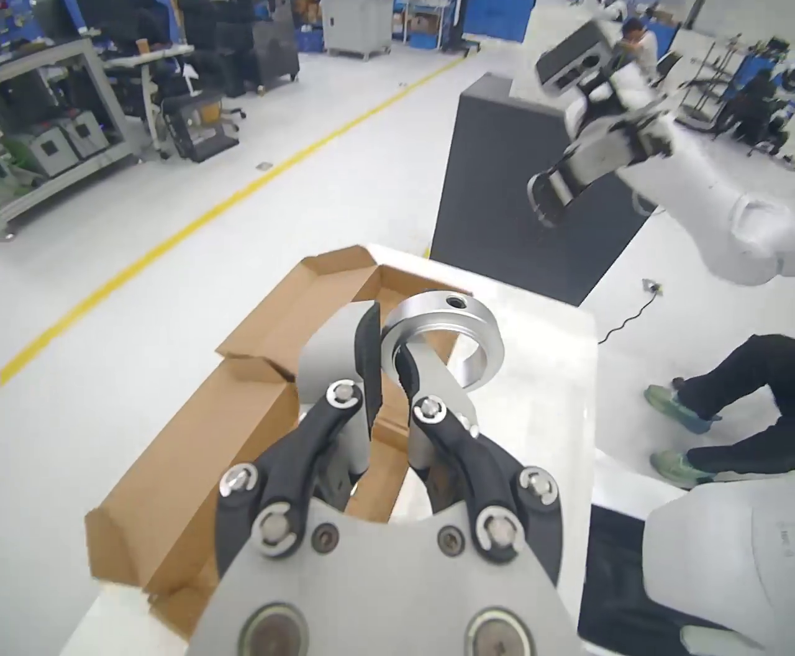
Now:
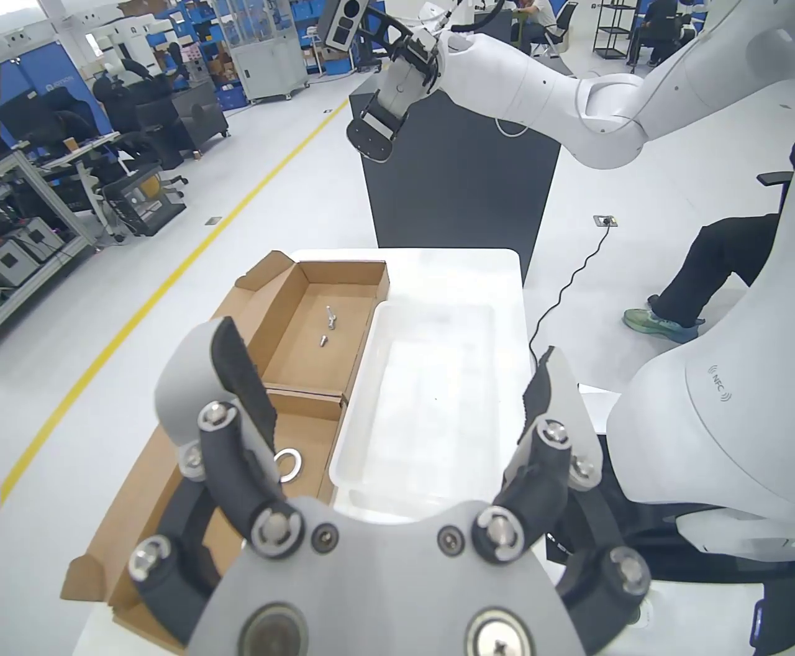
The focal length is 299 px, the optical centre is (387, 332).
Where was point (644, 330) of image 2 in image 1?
[662, 409]
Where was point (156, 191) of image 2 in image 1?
[214, 118]
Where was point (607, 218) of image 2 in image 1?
[655, 286]
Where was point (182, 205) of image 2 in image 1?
[236, 140]
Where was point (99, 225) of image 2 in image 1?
[146, 136]
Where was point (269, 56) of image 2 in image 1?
[358, 10]
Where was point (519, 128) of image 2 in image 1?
[620, 183]
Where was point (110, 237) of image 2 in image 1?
[156, 152]
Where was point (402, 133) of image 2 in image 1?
[501, 149]
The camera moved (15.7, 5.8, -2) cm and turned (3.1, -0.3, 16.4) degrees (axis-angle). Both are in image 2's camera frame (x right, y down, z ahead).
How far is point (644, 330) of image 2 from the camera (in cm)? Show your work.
In image 1: (662, 409)
Lens distortion: too large to triangulate
Depth by eye: about 126.0 cm
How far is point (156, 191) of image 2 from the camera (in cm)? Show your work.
In image 1: (214, 118)
Lens distortion: too large to triangulate
Depth by eye: about 263.4 cm
